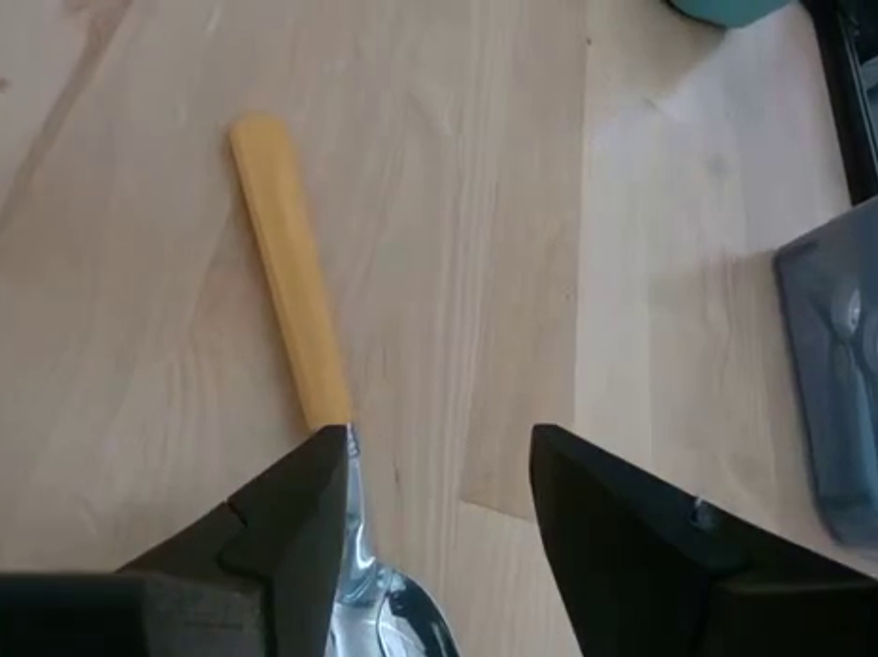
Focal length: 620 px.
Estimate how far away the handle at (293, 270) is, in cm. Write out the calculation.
Real size ≈ 1.5 cm
Edges: (268, 277), (317, 264)
Size in the image = sqrt((317 - 268)^2 + (277 - 264)^2) = 51 px
Distance from the camera = focal length * real size / size in the image = 620 * 1.5 / 51 = 18.2 cm
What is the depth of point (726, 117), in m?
0.388
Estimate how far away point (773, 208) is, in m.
0.387
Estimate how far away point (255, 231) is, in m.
0.173
